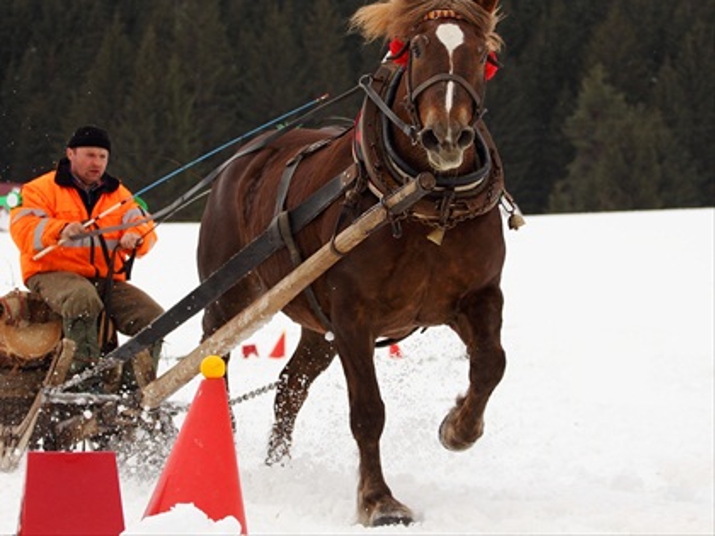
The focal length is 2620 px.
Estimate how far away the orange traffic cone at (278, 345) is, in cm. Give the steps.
Edges: (285, 332), (270, 358)
Actual size: about 24.2 cm
Size in pixels = sqrt((285 - 270)^2 + (358 - 332)^2) = 30 px
Distance from the camera = focal length * actual size / size in pixels = 2620 * 24.2 / 30 = 2113.5 cm
